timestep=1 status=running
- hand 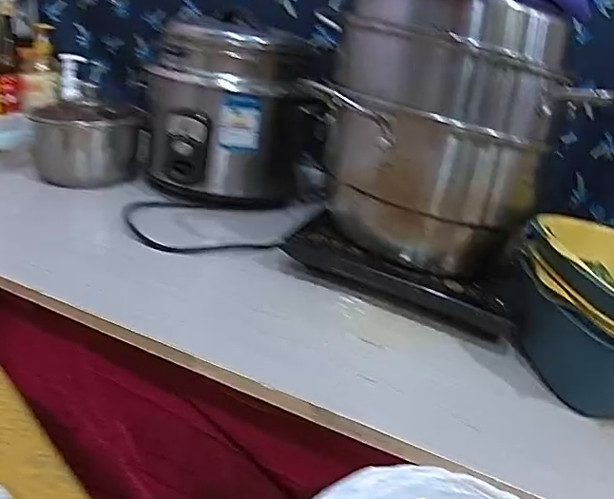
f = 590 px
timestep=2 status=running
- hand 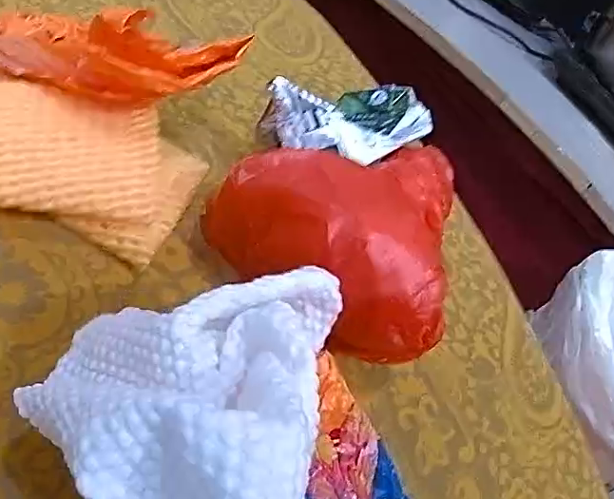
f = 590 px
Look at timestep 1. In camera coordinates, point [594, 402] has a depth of 53 centimeters.
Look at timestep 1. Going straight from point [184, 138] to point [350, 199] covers 27 centimeters.
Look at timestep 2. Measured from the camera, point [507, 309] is 35 centimeters away.
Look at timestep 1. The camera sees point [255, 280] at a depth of 65 centimeters.
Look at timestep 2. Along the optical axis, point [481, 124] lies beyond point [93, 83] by 41 centimeters.
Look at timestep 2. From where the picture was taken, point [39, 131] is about 21 centimeters away.
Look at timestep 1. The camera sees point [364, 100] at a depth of 59 centimeters.
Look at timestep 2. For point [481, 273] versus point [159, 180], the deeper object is point [481, 273].
